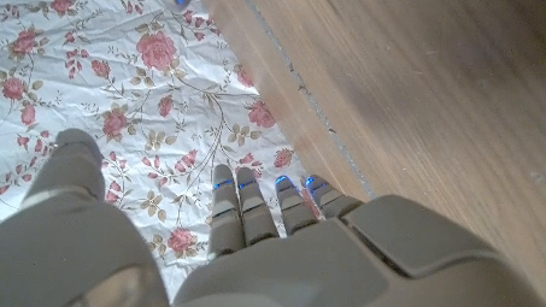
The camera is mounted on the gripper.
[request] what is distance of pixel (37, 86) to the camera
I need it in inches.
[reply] 23 inches.
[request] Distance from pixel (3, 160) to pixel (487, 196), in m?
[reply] 0.83 metres.
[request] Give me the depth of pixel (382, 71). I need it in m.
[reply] 0.19 metres.
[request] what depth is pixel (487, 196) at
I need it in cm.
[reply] 16 centimetres.
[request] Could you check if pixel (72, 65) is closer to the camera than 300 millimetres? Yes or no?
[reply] No.
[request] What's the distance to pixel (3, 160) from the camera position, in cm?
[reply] 56 centimetres.
